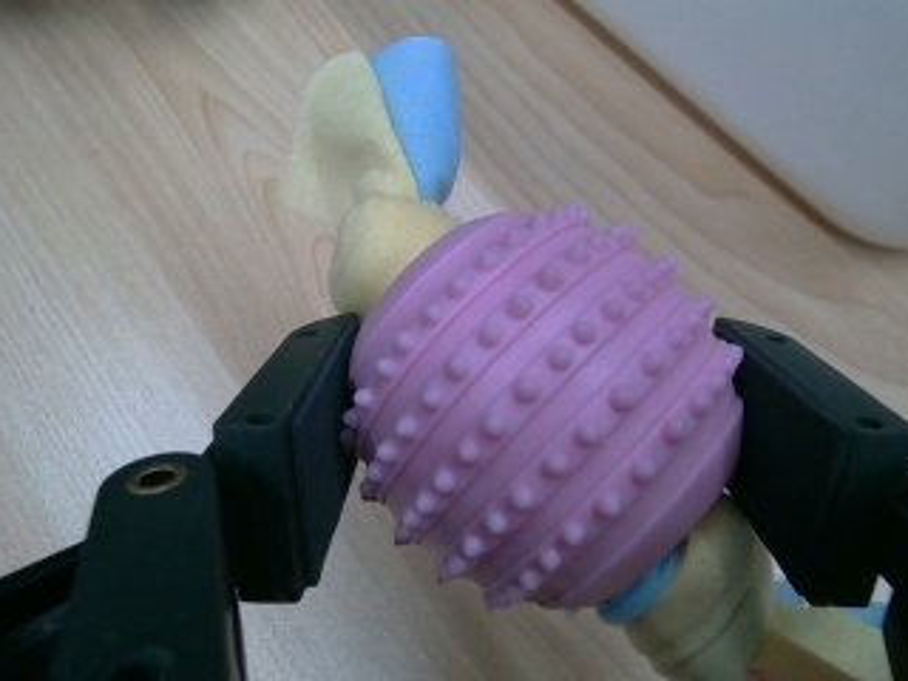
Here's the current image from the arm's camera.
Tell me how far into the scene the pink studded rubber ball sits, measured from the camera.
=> 2.9 inches
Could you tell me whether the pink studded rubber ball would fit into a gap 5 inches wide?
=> Yes
